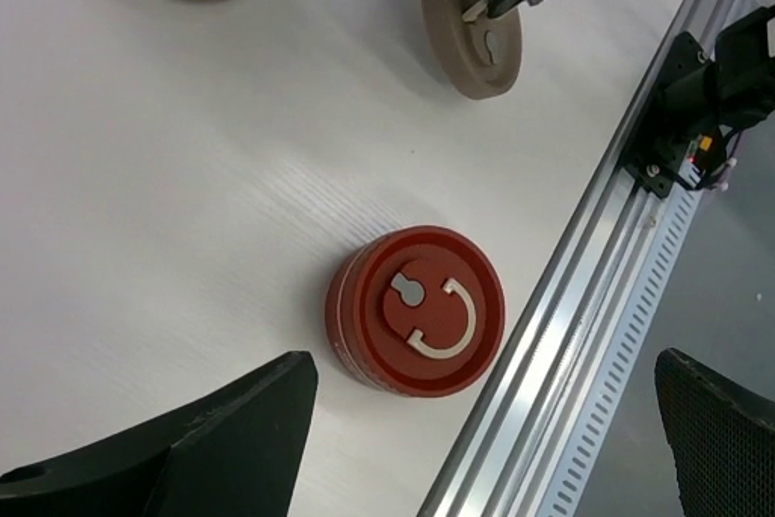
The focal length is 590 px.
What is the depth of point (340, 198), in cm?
43.0
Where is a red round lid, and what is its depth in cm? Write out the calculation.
Position in the image: (426, 312)
Edges: (400, 231), (448, 393)
Size in the image = √((448 - 400)² + (393 - 231)²) = 169 px
Physical size ≈ 11.2 cm
Distance from the camera = focal length × physical size / size in the image = 590 × 11.2 / 169 = 39.1 cm
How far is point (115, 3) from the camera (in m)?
0.361
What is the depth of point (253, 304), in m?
0.391
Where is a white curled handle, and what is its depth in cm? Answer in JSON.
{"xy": [453, 287], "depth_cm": 40.4}
